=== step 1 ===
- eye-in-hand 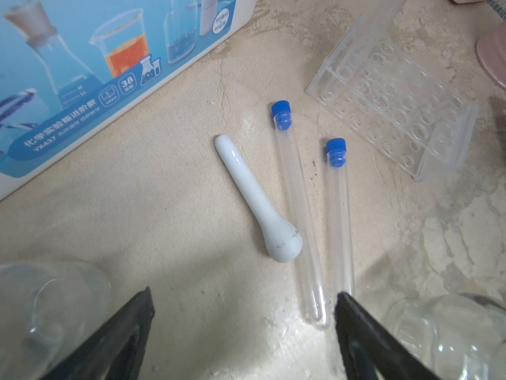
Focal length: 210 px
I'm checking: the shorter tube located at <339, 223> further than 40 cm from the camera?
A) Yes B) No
B)
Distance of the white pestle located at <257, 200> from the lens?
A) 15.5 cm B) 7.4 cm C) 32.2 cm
A)
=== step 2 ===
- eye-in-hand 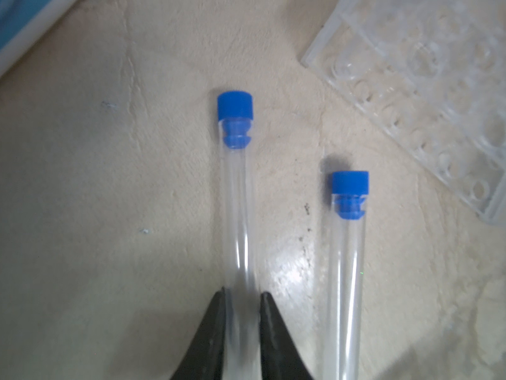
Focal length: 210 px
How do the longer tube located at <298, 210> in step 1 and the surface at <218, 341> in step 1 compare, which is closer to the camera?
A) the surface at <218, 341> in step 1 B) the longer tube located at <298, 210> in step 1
A)
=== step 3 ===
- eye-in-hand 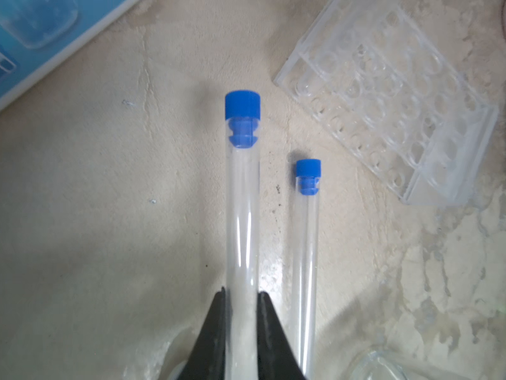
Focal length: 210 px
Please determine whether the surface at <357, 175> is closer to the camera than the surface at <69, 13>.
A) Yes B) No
B)
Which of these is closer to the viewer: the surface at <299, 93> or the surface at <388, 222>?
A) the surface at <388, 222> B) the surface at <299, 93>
B)
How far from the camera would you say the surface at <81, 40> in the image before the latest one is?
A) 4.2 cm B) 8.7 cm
B)
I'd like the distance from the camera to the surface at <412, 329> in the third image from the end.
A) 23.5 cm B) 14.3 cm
B)
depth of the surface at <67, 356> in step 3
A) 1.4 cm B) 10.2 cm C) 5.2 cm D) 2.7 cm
B)
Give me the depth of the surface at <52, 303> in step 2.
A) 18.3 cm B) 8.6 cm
B)
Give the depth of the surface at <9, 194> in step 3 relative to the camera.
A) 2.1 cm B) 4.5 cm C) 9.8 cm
C)
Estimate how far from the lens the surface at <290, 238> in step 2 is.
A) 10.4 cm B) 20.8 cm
A)
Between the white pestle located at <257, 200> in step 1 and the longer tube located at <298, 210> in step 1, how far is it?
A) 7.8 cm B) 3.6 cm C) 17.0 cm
B)
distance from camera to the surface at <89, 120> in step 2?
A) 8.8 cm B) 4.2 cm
A)
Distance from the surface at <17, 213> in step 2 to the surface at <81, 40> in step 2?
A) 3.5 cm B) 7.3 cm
B)
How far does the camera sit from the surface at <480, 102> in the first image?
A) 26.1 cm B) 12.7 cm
A)
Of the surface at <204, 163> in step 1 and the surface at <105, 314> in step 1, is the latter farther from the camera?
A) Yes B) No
B)
